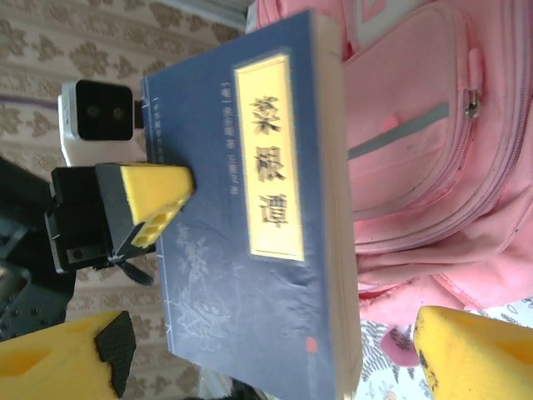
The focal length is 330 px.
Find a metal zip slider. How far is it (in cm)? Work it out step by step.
Location: (472, 108)
Edge pixels: (472, 90), (472, 118)
Size in the image = 118 - 90 = 28 px
Actual size ~ 1.6 cm
Distance from the camera = focal length * actual size / size in the image = 330 * 1.6 / 28 = 18.9 cm
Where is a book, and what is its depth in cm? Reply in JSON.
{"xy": [256, 254], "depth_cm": 16.1}
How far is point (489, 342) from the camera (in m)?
0.068
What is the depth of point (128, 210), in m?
0.182
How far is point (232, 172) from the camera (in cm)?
16.4
